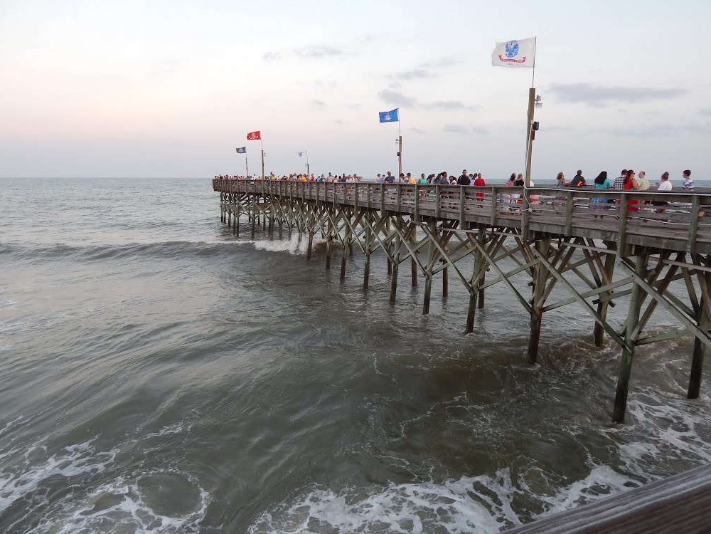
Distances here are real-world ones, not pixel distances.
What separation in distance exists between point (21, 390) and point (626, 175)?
1520 cm

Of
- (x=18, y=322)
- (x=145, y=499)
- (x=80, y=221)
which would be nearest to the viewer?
(x=145, y=499)

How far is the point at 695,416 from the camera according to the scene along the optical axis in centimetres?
930

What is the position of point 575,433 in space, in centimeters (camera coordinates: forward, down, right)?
(864, 312, 412)

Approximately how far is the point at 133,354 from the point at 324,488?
25.6ft

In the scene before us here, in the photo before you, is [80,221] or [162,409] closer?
[162,409]

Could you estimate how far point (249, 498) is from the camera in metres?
7.05

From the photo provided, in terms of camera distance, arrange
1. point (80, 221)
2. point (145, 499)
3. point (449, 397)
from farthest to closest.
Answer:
point (80, 221), point (449, 397), point (145, 499)

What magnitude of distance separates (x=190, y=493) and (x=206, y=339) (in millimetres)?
6962

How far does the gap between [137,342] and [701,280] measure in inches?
540

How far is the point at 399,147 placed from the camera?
61.2 feet

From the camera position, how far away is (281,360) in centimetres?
1209

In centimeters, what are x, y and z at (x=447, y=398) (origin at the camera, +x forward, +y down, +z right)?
(997, 284, 199)

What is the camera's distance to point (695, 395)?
32.6ft

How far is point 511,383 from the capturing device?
35.1 ft

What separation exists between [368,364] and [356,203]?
9402mm

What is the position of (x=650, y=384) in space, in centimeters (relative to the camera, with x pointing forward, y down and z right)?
(1073, 274, 688)

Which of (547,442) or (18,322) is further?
(18,322)

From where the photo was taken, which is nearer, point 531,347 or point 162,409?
point 162,409

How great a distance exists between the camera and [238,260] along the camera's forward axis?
89.9ft

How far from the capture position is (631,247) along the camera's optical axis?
855 centimetres

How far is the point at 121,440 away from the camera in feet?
28.1

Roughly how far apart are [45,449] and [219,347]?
512 cm
